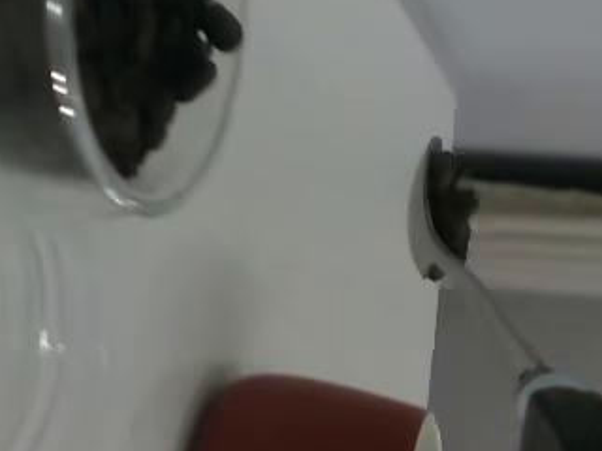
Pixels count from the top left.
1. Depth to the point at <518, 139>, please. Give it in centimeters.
about 120 cm
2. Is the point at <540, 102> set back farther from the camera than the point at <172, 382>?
yep
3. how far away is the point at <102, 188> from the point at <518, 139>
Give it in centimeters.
about 104 cm
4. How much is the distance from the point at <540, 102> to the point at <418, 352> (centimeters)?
about 27 cm
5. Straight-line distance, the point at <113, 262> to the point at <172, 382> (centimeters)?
about 7 cm
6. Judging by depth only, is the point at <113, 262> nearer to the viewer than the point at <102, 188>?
nope
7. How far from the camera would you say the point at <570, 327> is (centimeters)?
about 149 cm
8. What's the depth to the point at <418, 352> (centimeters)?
about 90 cm
